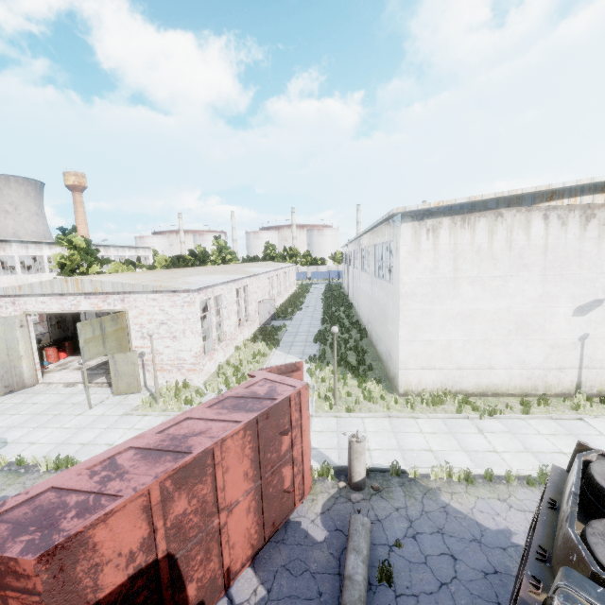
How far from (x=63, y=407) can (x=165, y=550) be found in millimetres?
12550

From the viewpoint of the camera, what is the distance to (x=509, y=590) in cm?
570

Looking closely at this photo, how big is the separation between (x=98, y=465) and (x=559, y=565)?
668cm

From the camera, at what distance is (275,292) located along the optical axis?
3838 cm

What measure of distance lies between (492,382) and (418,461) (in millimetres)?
6236

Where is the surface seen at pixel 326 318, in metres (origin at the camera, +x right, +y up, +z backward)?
(2.52, -1.63, -31.56)

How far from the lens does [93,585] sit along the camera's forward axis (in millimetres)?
3902

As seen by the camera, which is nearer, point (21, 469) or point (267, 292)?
point (21, 469)

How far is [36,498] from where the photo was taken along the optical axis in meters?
4.26

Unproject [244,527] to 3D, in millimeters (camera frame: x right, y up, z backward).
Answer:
(-1188, -4606, -6180)

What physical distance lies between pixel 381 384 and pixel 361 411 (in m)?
2.59

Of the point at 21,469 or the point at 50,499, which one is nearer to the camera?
the point at 50,499

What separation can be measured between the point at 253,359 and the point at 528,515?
14.9 metres

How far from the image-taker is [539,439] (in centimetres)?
1020

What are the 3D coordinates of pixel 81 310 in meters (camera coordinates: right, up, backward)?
(-11.32, -0.41, -15.51)

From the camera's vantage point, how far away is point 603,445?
9742 mm

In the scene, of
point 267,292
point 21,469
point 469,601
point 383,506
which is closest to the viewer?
point 469,601

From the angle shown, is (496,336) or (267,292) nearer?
(496,336)

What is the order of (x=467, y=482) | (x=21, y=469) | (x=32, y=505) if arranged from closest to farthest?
(x=32, y=505), (x=467, y=482), (x=21, y=469)

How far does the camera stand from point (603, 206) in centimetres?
1177

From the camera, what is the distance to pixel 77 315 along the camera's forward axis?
75.5ft

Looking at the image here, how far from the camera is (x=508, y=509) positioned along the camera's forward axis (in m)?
7.47

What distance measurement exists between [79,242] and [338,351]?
26.6m
